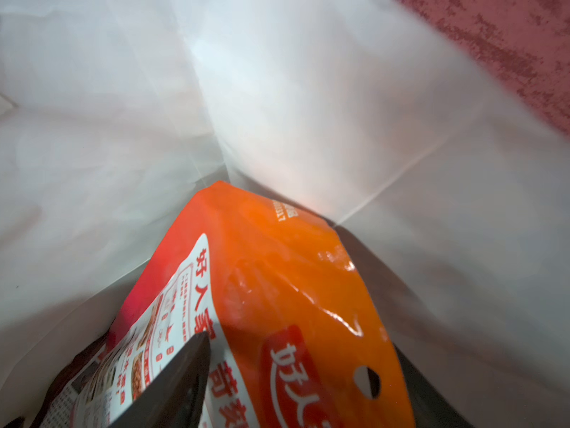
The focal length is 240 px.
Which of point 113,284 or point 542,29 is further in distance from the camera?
point 542,29

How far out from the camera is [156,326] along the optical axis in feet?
0.41

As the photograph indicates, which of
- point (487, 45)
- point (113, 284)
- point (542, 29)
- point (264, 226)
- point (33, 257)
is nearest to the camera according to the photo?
point (264, 226)

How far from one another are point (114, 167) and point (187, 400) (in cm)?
10.2

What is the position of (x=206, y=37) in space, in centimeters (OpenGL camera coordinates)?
(-2.9, 6.0, -8.6)

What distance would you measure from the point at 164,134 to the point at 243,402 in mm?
114

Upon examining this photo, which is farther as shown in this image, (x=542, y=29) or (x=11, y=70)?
(x=542, y=29)

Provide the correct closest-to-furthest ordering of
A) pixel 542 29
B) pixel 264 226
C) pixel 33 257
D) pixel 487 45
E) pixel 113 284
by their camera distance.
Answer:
pixel 264 226 → pixel 33 257 → pixel 113 284 → pixel 542 29 → pixel 487 45

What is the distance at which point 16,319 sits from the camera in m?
0.14

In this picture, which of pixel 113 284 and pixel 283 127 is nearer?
pixel 283 127

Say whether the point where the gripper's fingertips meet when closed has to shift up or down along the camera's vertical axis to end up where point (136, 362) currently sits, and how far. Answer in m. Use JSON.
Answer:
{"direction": "down", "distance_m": 0.024}

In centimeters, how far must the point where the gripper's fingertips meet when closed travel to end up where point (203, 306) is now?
3.7

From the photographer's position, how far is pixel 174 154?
0.431 feet

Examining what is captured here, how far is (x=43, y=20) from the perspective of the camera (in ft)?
0.25

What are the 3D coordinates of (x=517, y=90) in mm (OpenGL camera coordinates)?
(293, 144, -298)

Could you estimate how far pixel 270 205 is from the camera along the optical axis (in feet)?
0.32

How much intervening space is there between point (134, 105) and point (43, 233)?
76 millimetres

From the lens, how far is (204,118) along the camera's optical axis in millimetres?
121

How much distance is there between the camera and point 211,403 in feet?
0.28

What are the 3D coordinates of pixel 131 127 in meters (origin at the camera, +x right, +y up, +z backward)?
(-0.071, 0.037, -0.110)

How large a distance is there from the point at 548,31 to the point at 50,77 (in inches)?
16.44

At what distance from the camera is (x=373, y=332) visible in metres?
0.07

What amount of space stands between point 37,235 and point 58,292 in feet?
0.15

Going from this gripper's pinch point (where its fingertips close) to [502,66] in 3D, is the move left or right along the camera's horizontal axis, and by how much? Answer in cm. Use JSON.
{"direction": "right", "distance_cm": 26.6}

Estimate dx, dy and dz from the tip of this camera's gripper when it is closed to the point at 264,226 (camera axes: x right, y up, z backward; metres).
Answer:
(-0.009, 0.044, -0.001)

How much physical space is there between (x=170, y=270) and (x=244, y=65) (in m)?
0.10

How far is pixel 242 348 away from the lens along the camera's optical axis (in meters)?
0.08
